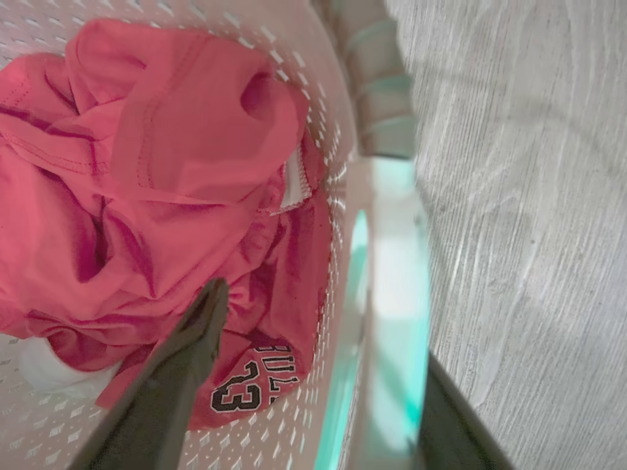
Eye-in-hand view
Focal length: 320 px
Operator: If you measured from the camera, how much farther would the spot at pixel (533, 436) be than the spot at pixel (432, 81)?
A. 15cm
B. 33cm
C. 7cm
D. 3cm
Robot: D.
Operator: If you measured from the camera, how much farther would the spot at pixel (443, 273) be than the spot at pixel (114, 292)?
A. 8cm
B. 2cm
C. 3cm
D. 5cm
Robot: A.
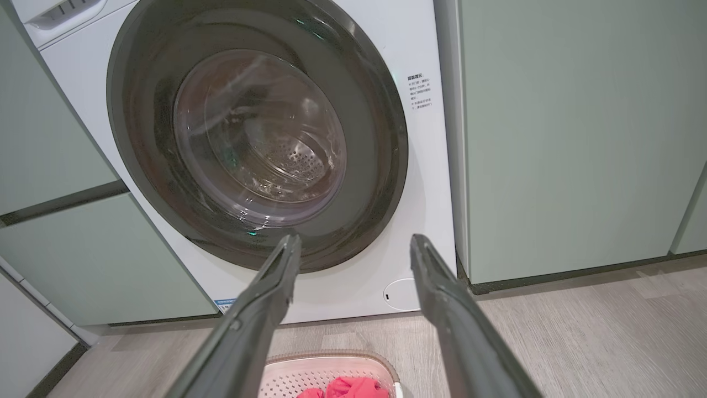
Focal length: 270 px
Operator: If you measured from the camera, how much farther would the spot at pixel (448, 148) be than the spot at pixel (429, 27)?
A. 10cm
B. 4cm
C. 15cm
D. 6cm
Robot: A.
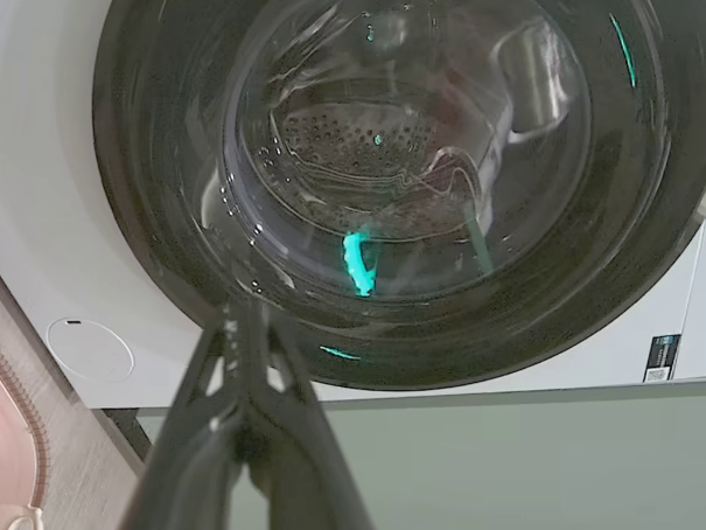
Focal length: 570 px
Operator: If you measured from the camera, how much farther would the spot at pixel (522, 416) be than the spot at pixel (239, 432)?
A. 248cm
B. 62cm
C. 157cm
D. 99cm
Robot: B.
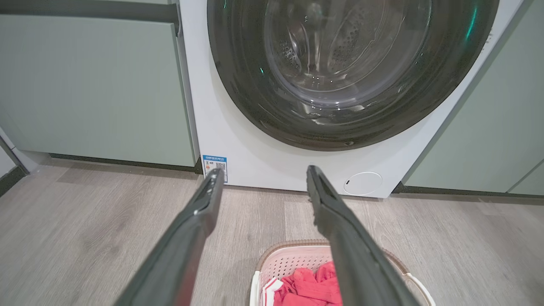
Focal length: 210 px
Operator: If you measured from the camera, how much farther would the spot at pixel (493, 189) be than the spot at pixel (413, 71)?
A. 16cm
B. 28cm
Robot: B.
